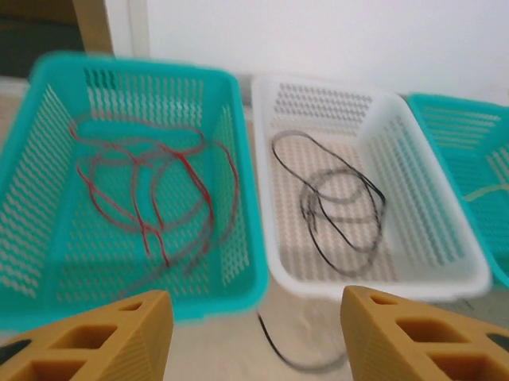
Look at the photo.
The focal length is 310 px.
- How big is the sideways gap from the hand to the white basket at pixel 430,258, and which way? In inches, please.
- Probably 9.3in to the right.
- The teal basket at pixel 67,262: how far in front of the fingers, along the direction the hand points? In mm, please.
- 215mm along the approach axis.
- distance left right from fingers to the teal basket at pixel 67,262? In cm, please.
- Just about 21.8cm to the left.
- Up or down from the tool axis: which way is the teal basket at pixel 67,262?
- Move down.
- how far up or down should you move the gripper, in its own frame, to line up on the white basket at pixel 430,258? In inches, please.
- The gripper should go 7.6in down.
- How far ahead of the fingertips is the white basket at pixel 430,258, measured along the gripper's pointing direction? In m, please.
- Around 0.260m forward.
